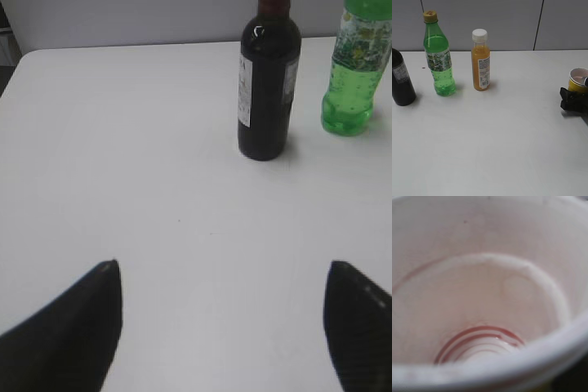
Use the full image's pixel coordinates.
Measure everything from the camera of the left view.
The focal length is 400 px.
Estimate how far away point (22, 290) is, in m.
0.356
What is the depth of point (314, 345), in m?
0.323
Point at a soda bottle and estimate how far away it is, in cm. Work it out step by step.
Location: (355, 73)
Edges: (331, 58), (385, 70)
Size in pixels = √((385 - 331)² + (70 - 58)²) = 55 px
Actual size ≈ 5.9 cm
Depth = focal length · actual size / size in pixels = 400 · 5.9 / 55 = 42.9 cm
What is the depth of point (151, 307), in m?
0.345
